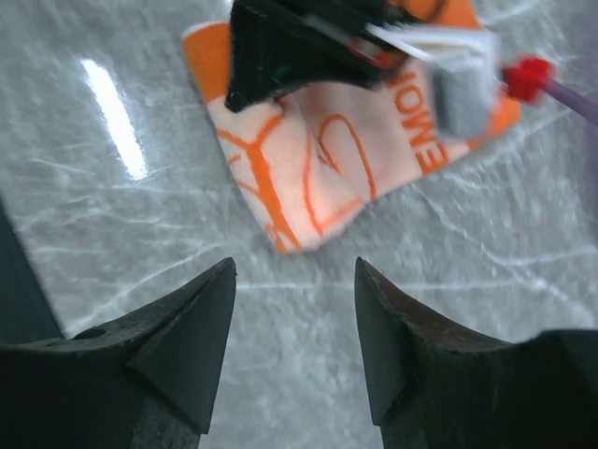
Q1. In the approach direction, what's the distance between the fingertips and the orange towel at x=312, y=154, in m?
A1. 0.130

Q2. Tell me the sideways distance I'd have to cover to line up with the orange towel. Give it in m. Count right as positive.
A2. 0.009

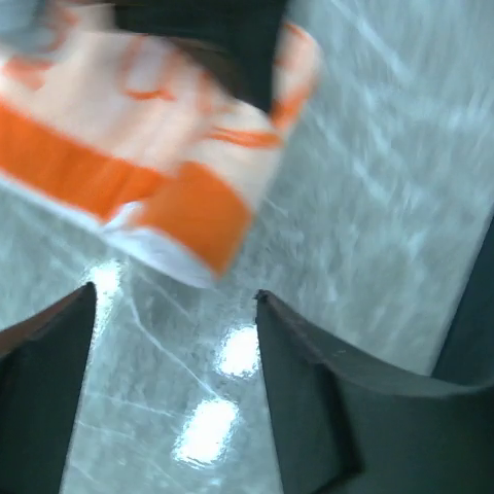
Q3. In the approach direction, what's the distance between the fingertips and the towel at x=112, y=131, in m?
A3. 0.168

Q4. Tell me the sideways distance I'd have to cover to line up with the towel at x=112, y=131. Give it in m. Positive means right.
A4. -0.053

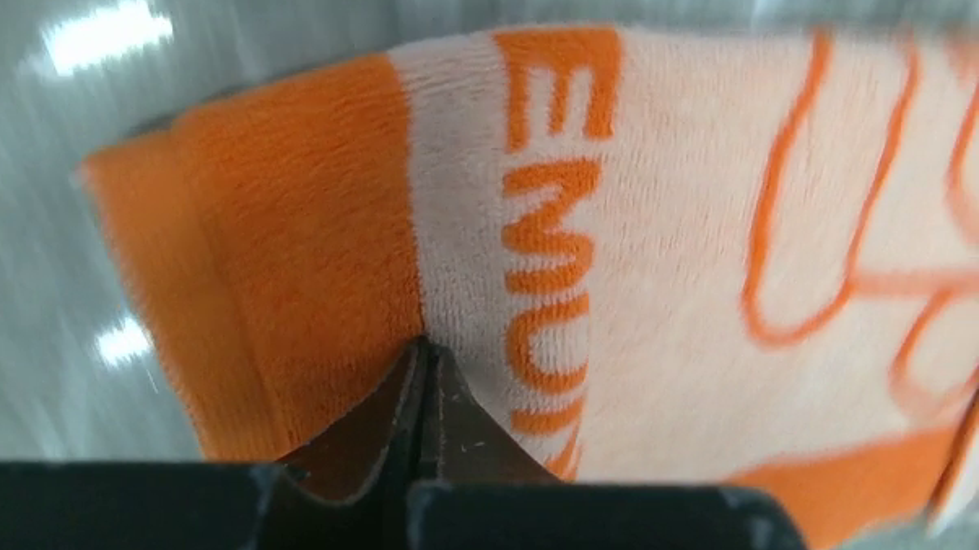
Q5. In the approach direction, what's the distance between the fingertips and the towel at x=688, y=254, in m?
A5. 0.027

Q6. Tell me the sideways distance I'd have to cover to line up with the towel. Give it in m. Use signs: + is right.
A6. 0.064

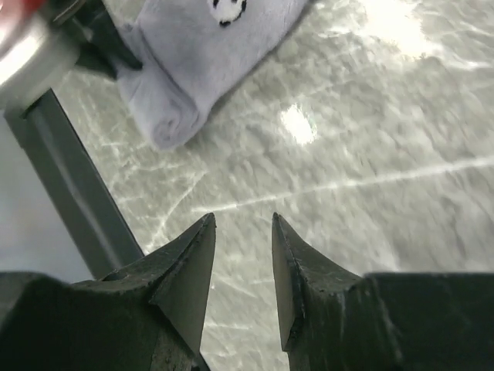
Q7. In the approach direction, what's the distance between the fingertips and the plain grey terry towel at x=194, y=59, in m?
A7. 0.185

Q8. Tell me the sideways distance I'd have to cover to line up with the plain grey terry towel. Give it in m. Use signs: + is right.
A8. -0.050

